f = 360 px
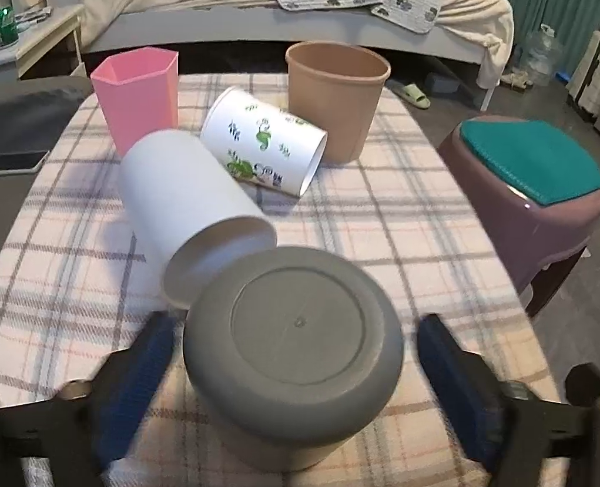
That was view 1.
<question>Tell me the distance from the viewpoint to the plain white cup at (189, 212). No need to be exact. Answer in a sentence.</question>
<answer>The camera depth at the plain white cup at (189, 212) is 168 mm.</answer>
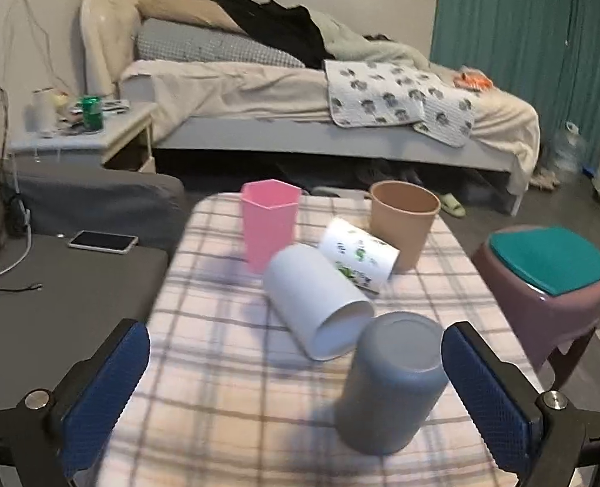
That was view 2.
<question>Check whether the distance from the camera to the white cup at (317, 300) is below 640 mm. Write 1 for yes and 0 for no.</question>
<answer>1</answer>
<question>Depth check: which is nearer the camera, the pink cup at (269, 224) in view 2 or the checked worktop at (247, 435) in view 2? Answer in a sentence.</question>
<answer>Of the checked worktop at (247, 435) in view 2 and the pink cup at (269, 224) in view 2, the one nearer the lens is the checked worktop.</answer>
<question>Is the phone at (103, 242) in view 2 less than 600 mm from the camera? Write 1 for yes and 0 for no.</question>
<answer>0</answer>
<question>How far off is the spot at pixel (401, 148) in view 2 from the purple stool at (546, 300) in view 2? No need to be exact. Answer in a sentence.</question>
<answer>Measured point to point, the purple stool at (546, 300) in view 2 and the spot at pixel (401, 148) in view 2 are 1110 mm apart.</answer>
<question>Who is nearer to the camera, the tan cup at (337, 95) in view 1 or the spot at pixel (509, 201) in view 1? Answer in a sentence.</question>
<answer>Between the tan cup at (337, 95) in view 1 and the spot at pixel (509, 201) in view 1, the one more in the foreground is the tan cup at (337, 95) in view 1.</answer>
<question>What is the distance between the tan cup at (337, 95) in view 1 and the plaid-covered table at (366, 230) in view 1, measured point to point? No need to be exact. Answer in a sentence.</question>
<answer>The direct distance between the tan cup at (337, 95) in view 1 and the plaid-covered table at (366, 230) in view 1 works out to 106 mm.</answer>
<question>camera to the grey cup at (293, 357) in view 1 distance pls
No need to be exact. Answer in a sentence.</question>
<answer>The grey cup at (293, 357) in view 1 has a depth from the camera of 93 mm.</answer>
